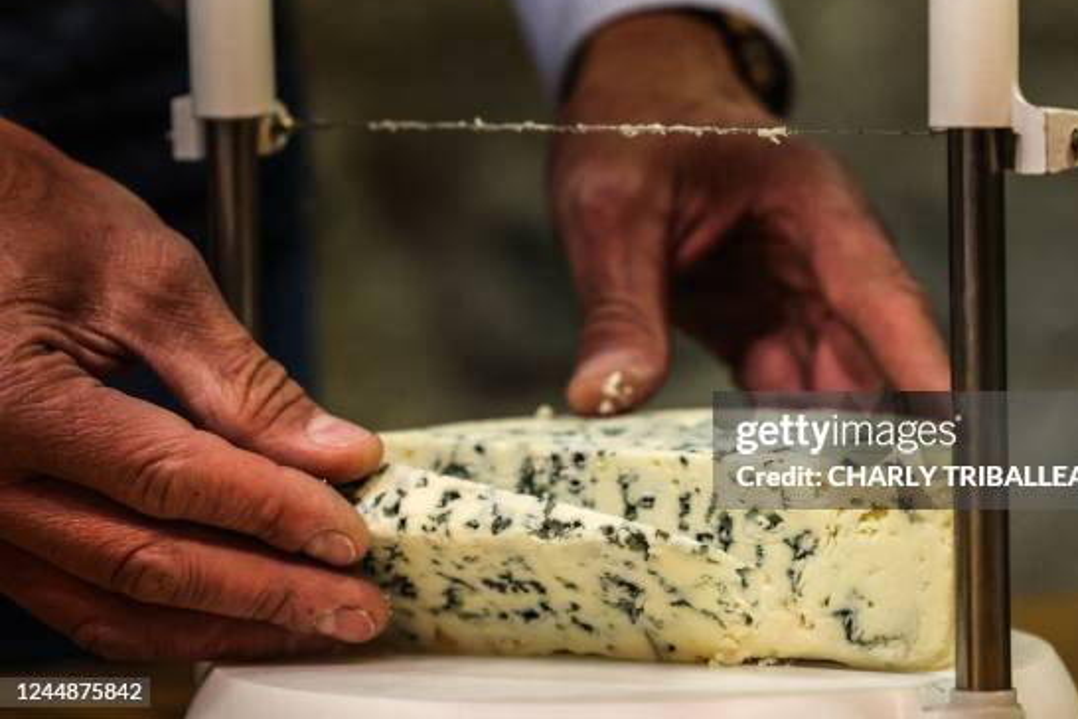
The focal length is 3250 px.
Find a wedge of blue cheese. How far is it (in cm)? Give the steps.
Location: (680, 512)
Opposite edges: (372, 488), (952, 601)
Span in the image = √((952 − 372)² + (601 − 488)²) = 591 px
Real span ≈ 15.2 cm
Depth = focal length × real span / span in the image = 3250 × 15.2 / 591 = 83.6 cm
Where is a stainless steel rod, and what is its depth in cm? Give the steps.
Location: (980, 413)
Opposite edges: (976, 129), (984, 690)
Span in the image = √((984 − 976)² + (690 − 129)²) = 561 px
Real span ≈ 13.3 cm
Depth = focal length × real span / span in the image = 3250 × 13.3 / 561 = 77.0 cm
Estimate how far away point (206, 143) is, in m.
0.889
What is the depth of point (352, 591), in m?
0.837
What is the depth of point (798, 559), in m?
0.834
